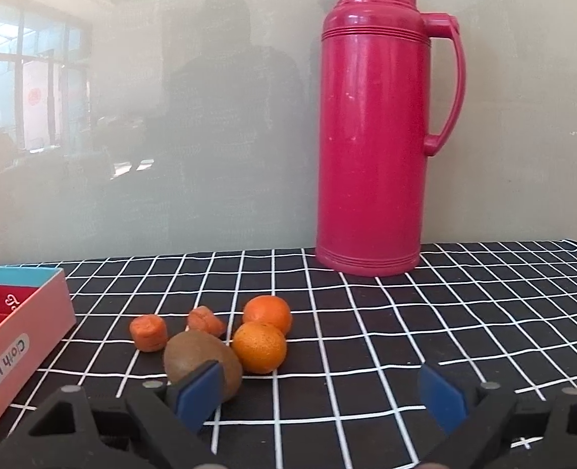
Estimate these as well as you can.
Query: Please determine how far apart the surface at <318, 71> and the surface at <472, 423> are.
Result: 48.2 cm
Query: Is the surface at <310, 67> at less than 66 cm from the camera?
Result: Yes
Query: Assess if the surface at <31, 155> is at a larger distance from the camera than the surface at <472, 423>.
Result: Yes
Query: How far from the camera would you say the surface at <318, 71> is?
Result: 47.2 cm
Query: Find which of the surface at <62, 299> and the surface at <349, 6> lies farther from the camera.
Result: The surface at <349, 6>
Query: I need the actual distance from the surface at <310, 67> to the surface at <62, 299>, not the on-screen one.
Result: 40.1 cm
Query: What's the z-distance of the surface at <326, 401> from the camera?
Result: 23.2 cm
